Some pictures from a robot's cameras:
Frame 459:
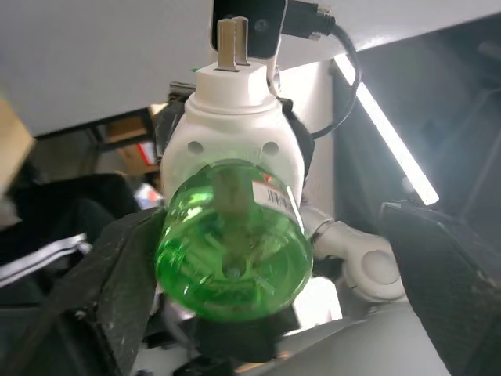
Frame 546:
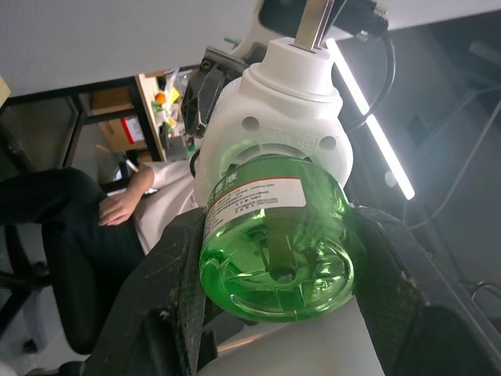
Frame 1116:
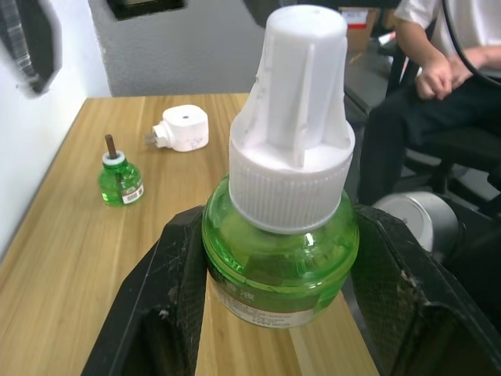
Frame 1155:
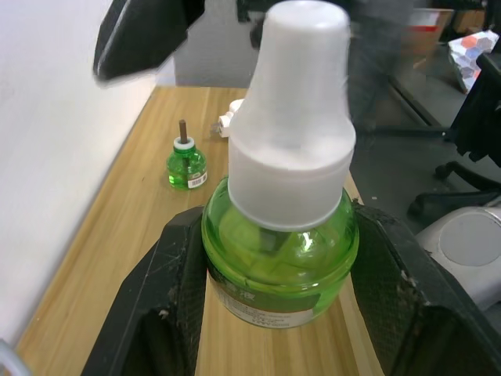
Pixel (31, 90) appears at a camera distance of 0.239 metres.
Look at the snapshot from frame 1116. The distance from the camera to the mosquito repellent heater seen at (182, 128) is 0.390 metres.
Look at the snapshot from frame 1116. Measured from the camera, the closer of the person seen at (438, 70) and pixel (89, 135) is pixel (89, 135).
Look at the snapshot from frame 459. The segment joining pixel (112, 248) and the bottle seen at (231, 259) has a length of 0.032 metres.
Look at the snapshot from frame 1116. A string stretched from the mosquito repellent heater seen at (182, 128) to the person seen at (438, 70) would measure 0.792 metres.
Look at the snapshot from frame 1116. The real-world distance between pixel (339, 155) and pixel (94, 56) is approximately 0.669 metres.
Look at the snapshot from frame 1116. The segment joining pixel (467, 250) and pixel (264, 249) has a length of 0.323 metres.
